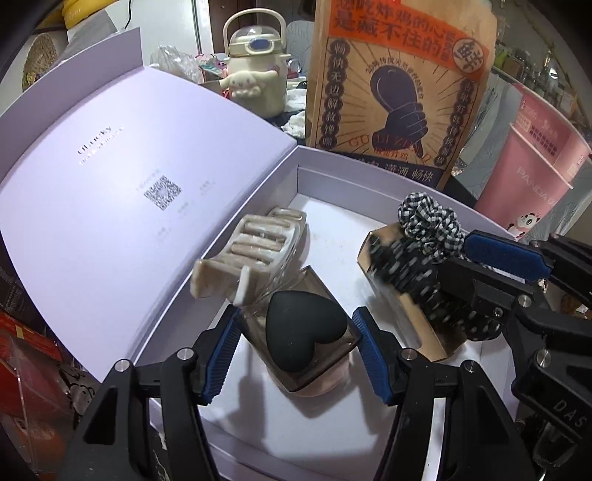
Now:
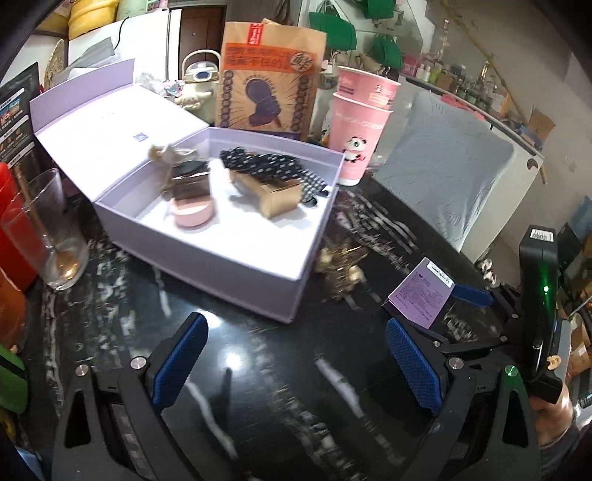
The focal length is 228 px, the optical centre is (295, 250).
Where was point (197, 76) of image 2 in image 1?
[251, 46]
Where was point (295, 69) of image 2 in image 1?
[459, 65]
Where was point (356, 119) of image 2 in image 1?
[545, 193]
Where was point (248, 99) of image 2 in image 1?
[375, 102]
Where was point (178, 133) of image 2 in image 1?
[243, 168]
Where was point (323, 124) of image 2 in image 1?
hidden
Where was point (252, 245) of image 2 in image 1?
hidden
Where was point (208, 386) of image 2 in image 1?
out of view
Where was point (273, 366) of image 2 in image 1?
out of view
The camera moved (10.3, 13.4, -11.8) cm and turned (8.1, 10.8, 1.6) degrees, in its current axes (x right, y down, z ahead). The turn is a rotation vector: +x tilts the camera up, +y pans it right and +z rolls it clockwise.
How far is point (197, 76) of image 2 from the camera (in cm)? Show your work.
Match in image 1: (251, 46)
Lens distortion: too large to triangulate
Depth ≈ 35.3 cm
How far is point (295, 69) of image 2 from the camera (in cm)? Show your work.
Match in image 1: (459, 65)
Lens distortion: too large to triangulate
Depth ≈ 25.6 cm
